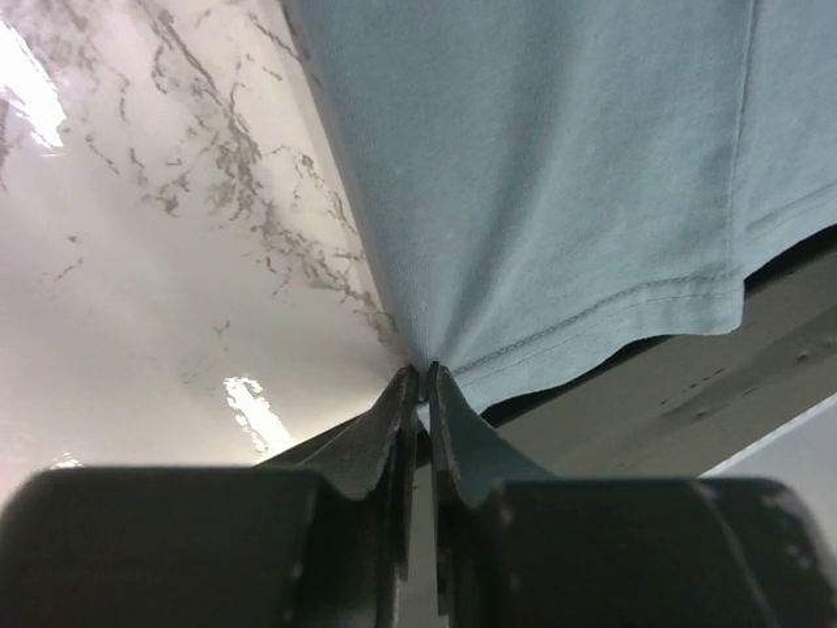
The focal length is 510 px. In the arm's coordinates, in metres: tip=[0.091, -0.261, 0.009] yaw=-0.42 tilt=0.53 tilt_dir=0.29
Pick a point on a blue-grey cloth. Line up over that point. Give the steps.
Blue-grey cloth: pixel (573, 173)
Spot straight below the gripper: (420, 380)
Offset right in the image ≈ 0.045 m
Offset up in the image ≈ 0.055 m
Image right, in the arm's axes = (cos(yaw), sin(yaw)) = (cos(-0.42), sin(-0.42)) = (0.913, -0.408)
Image up, in the arm's axes = (-sin(yaw), cos(yaw)) = (0.408, 0.913)
Move = offset right · image right + offset up · image up = 0.045 · (0.913, -0.408) + 0.055 · (0.408, 0.913) = (0.064, 0.032) m
Goal = tip + move = (0.091, -0.261) + (0.064, 0.032) = (0.155, -0.229) m
Length of the move = √(0.064² + 0.032²) = 0.072 m
Lined up before the move (within 0.02 m)? 0.072 ≥ 0.02, so no
